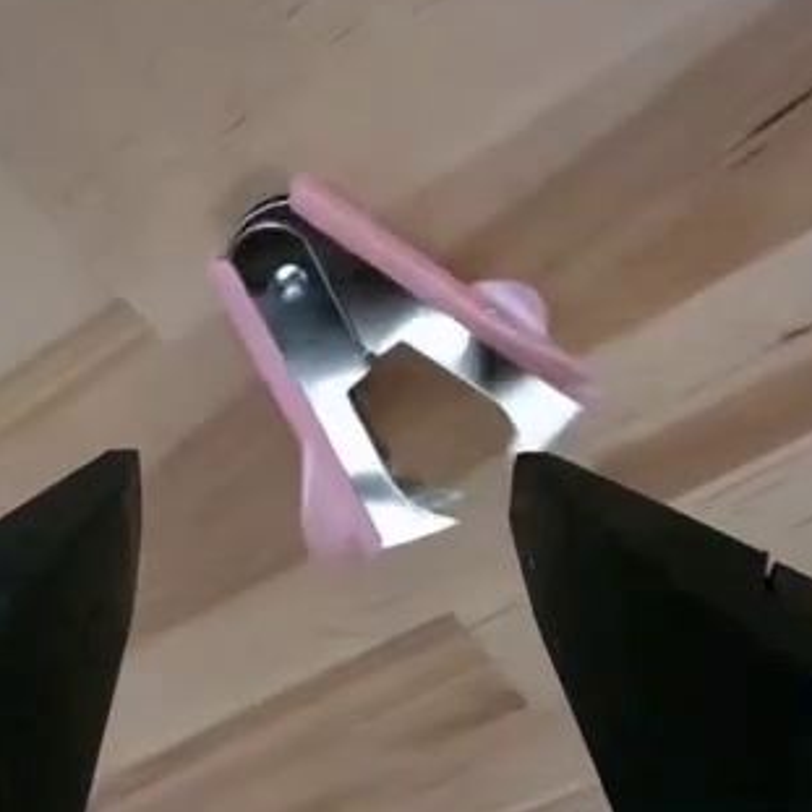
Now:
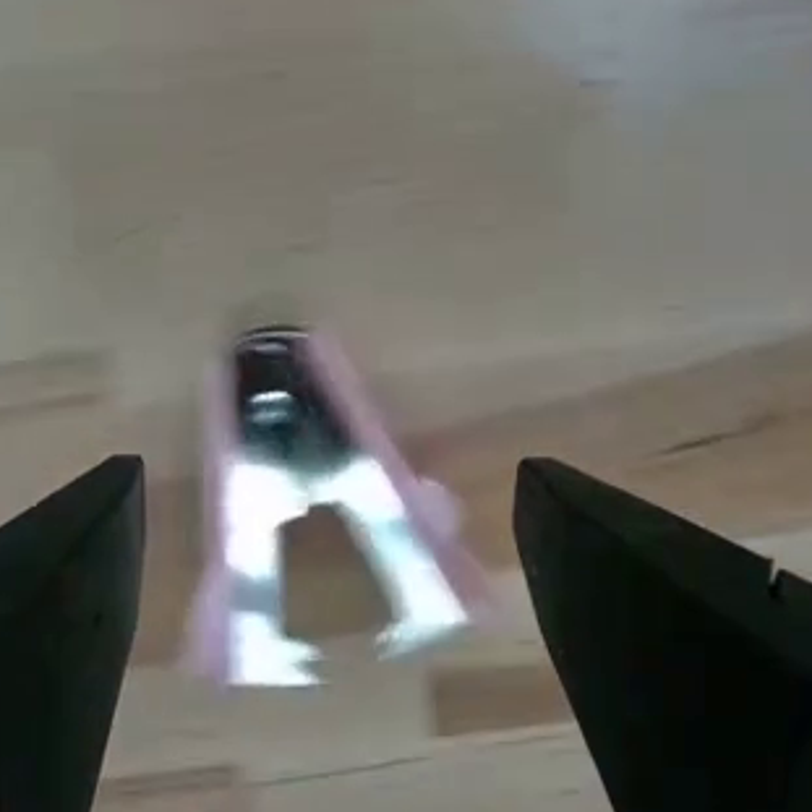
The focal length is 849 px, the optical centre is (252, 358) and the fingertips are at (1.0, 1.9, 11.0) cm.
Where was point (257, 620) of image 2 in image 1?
[372, 485]
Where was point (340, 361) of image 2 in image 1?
[332, 211]
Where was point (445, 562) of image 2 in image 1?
[534, 364]
